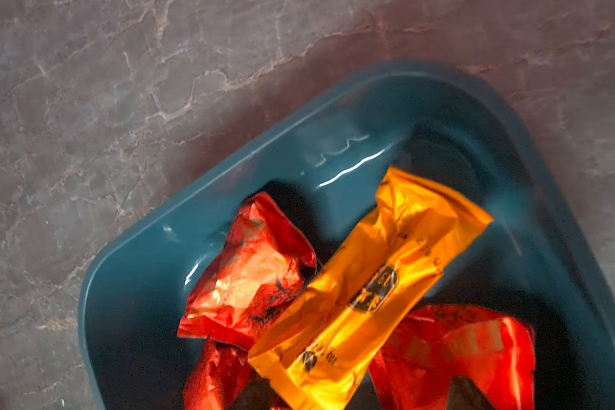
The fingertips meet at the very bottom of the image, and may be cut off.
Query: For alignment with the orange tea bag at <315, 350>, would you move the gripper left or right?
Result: It's left for the orange tea bag at <315, 350>.
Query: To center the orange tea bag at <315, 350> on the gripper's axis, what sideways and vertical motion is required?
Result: Go 0.018 m to the left and 0.028 m down.
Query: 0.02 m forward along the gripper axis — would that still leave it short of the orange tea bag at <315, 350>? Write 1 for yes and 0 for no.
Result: 1
